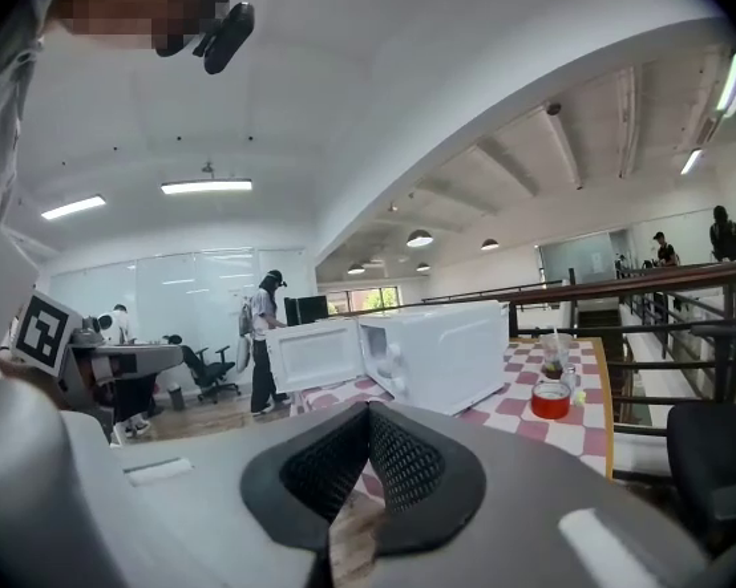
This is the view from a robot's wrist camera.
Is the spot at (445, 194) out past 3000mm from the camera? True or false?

True.

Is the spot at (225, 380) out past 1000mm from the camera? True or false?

True.

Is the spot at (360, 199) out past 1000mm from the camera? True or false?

True.

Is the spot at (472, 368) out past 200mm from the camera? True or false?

True.

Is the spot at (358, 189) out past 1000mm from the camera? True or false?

True.

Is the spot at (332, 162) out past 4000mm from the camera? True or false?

False.

